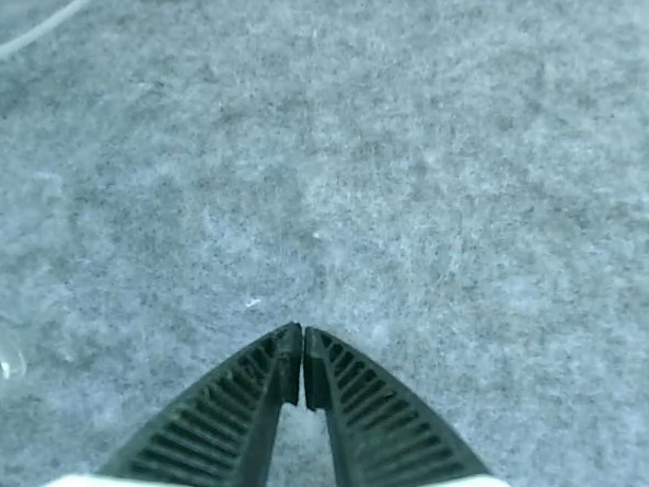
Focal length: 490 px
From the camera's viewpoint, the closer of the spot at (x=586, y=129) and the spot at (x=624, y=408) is the spot at (x=624, y=408).
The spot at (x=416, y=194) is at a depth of 15.9 cm.
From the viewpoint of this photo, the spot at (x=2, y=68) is 18.6 cm away.
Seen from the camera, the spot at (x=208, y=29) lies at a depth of 18.4 cm.
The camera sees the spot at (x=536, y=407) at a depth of 13.7 cm.
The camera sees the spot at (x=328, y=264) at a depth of 15.4 cm.
